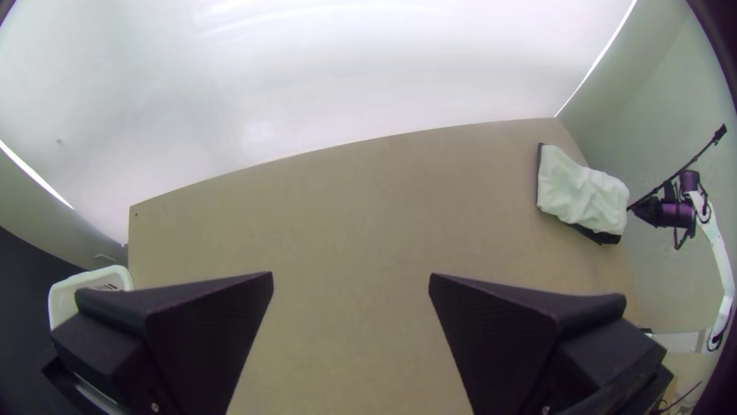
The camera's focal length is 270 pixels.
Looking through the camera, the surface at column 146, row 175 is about 524 mm away.
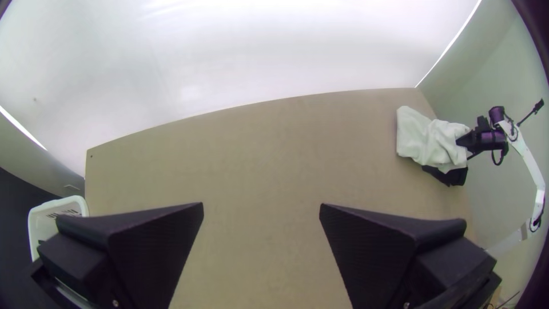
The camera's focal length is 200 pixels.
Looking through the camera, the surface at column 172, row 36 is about 347 mm away.
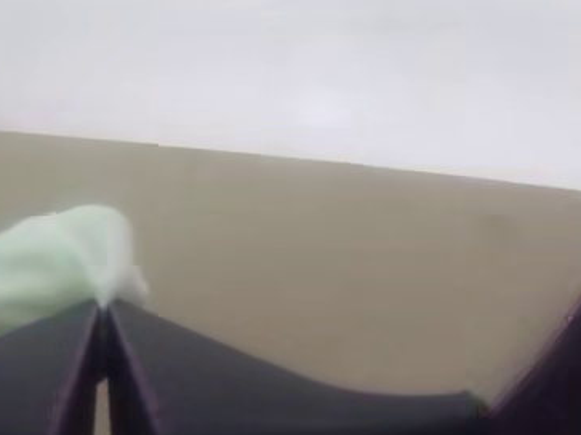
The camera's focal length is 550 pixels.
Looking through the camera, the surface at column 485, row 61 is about 468 mm away.
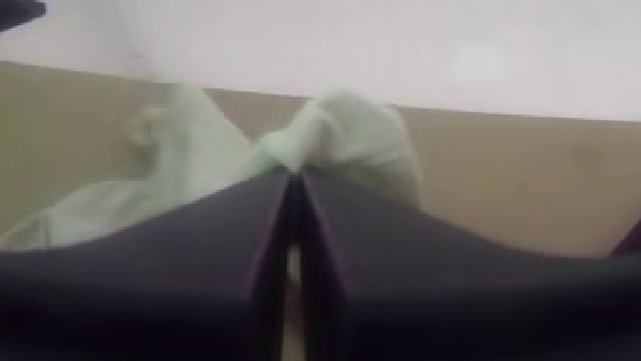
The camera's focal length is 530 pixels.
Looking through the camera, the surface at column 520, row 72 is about 577 mm away.
